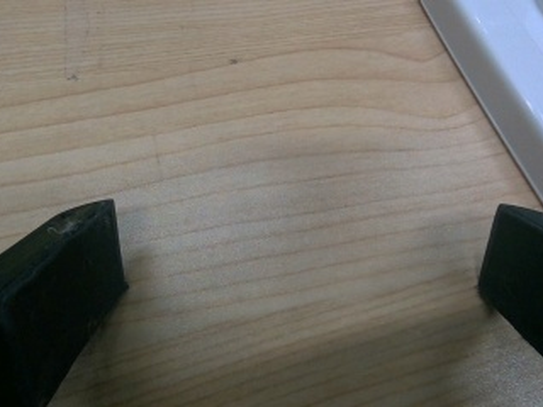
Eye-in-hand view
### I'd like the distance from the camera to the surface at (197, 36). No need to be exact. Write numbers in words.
thirteen centimetres

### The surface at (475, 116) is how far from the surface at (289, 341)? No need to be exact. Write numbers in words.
nine centimetres

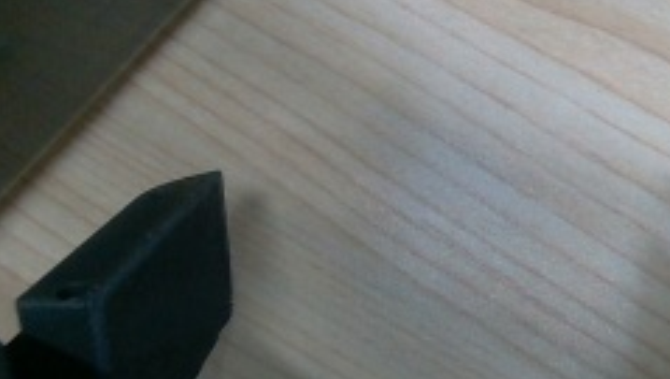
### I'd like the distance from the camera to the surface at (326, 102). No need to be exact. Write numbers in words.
twelve centimetres

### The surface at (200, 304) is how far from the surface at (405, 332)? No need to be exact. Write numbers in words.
three centimetres

